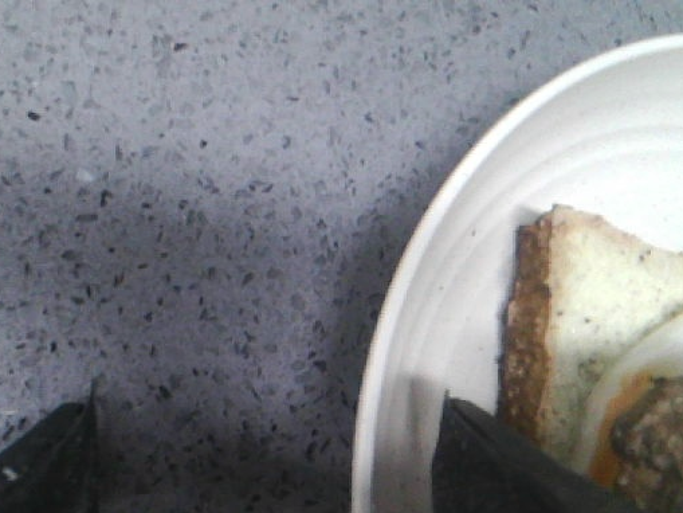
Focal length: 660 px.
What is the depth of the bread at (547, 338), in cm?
13.8
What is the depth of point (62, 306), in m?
0.127
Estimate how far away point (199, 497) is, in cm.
12.9
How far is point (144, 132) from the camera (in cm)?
13.6
